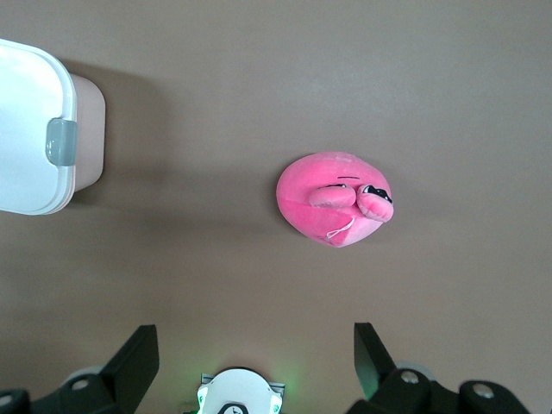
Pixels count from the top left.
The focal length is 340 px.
[request] What's the distance between pixel (358, 332) and pixel (404, 56), in cm?
[reply] 55.5 cm
[request] What's the distance between pixel (362, 172) and pixel (97, 223), in cm?
[reply] 51.7 cm
[request] What's the distance between pixel (115, 250) and pixel (483, 24), in cm?
[reply] 78.2 cm
[request] I want the one farther from the camera, pixel (404, 56) or pixel (115, 250).
[reply] Pixel (115, 250)
[request] What depth would a depth sensor at the camera report for pixel (483, 24), in cm?
[reply] 54.3 cm
